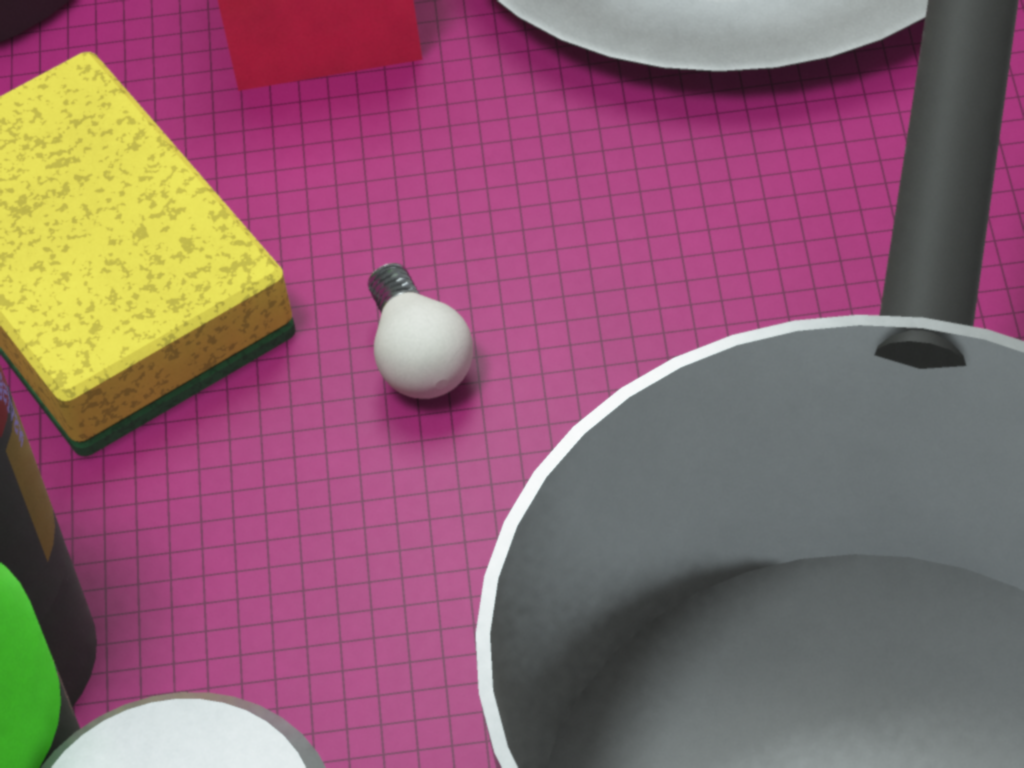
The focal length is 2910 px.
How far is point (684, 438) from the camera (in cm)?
68.5
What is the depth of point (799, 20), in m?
0.84
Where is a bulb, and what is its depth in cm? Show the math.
Location: (417, 337)
Edge pixels: (379, 370), (438, 302)
Apparent span = √((438 - 379)² + (370 - 302)²) = 90 px
Physical span ≈ 2.4 cm
Distance = focal length · physical span / apparent span = 2910 · 2.4 / 90 = 77.6 cm
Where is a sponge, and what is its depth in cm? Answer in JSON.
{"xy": [119, 261], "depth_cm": 78.5}
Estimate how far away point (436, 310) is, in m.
0.77
